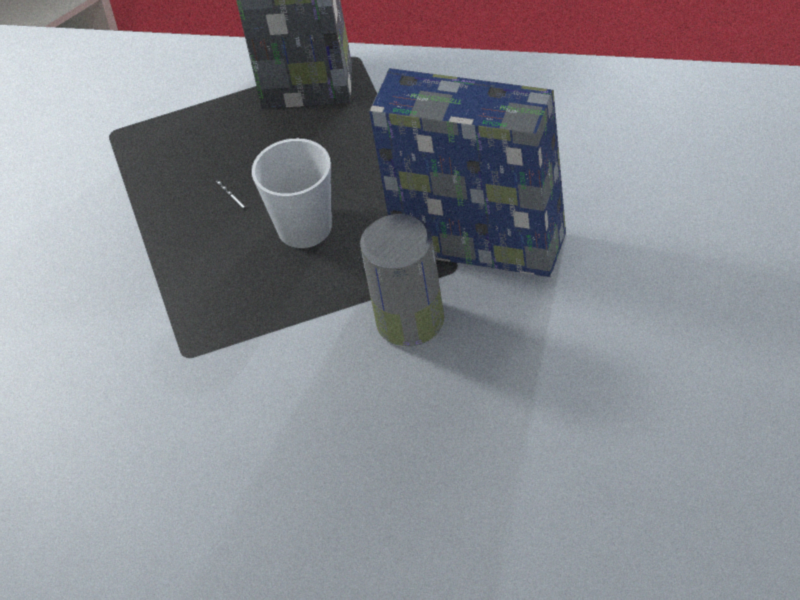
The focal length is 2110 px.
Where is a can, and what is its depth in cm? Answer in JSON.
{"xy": [403, 279], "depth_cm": 193.2}
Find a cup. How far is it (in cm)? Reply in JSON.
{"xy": [296, 190], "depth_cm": 212.4}
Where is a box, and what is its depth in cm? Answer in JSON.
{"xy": [473, 167], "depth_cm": 195.7}
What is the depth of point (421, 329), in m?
1.99
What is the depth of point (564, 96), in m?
2.21
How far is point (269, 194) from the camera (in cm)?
204.3
